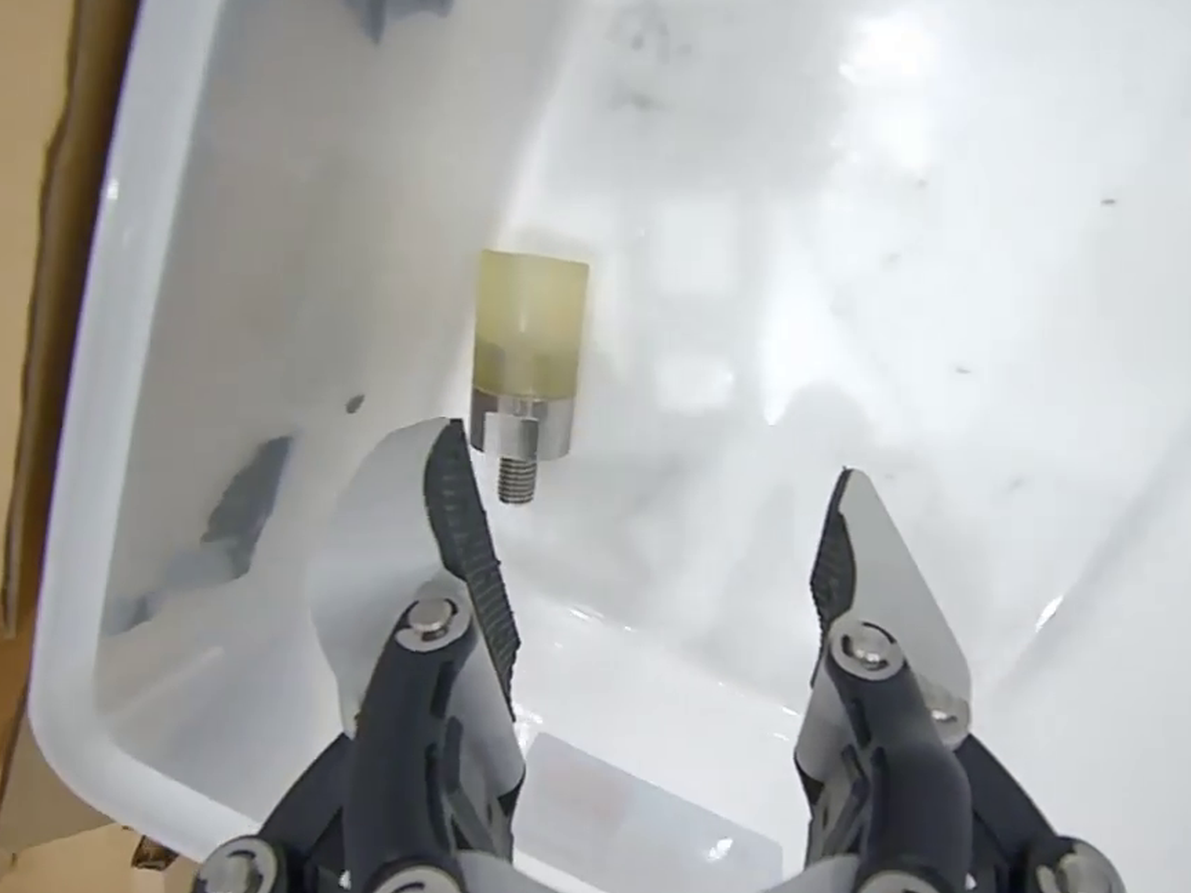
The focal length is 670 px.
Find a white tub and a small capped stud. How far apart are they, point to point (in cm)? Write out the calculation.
White tub: pixel (82, 518), depth ≈ 8.7 cm
Small capped stud: pixel (527, 352), depth ≈ 14.7 cm
Difference in the image plane ≈ 6.0 cm
Depth difference = 14.7 - 8.7 = 6.0 cm
Straight-line distance = sqrt(difference in the image plane^2 + depth difference^2) = sqrt(6.0^2 + 6.0^2) = 8.5 cm
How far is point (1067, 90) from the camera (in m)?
0.137
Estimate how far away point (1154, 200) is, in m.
0.141
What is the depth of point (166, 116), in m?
0.073
